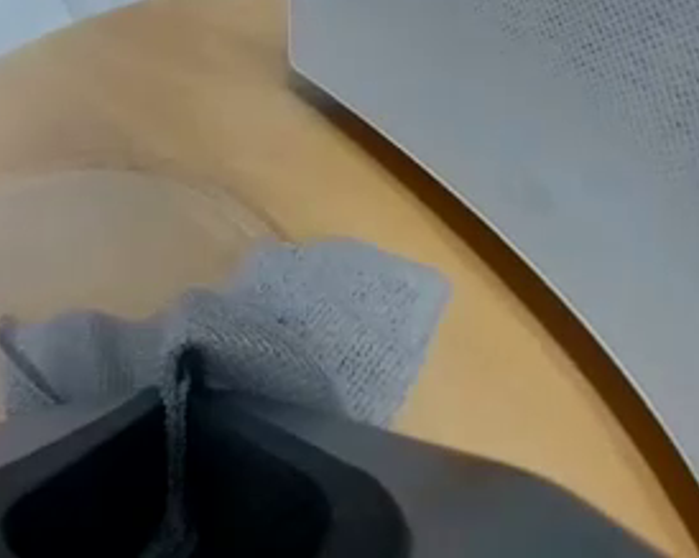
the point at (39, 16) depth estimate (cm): 75.4
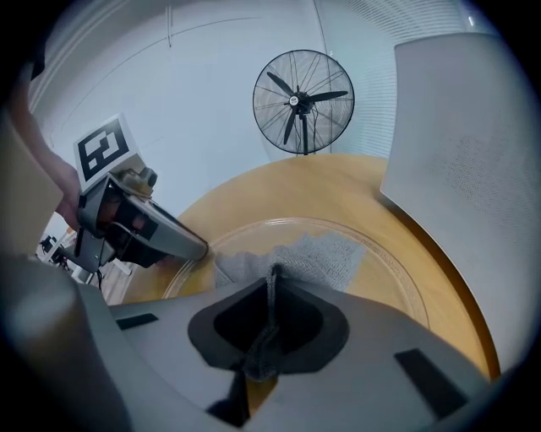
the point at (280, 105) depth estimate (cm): 78.6
